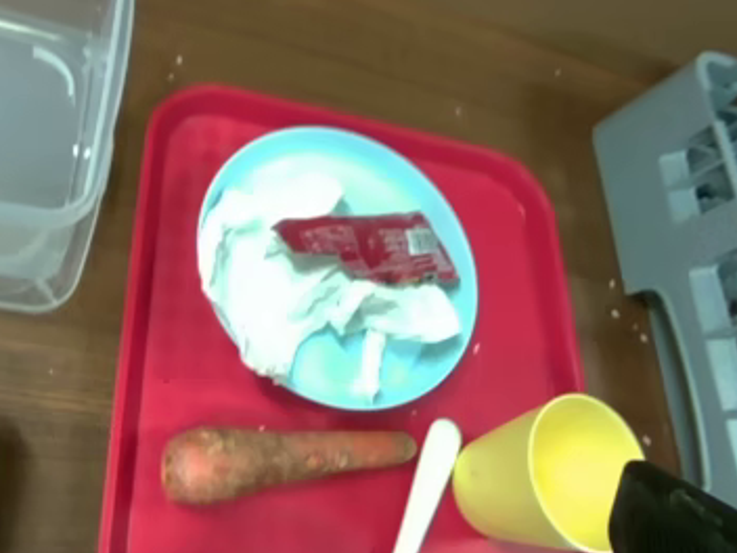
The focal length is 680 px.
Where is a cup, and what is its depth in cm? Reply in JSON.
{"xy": [572, 434], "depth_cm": 36.9}
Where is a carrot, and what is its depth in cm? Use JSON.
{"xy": [225, 463], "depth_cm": 32.5}
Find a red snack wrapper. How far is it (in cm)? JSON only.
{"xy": [386, 246], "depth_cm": 41.0}
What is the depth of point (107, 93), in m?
0.303
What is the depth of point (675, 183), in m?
0.498
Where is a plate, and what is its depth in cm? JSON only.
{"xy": [386, 187], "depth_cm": 46.2}
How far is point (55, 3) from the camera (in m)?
0.400
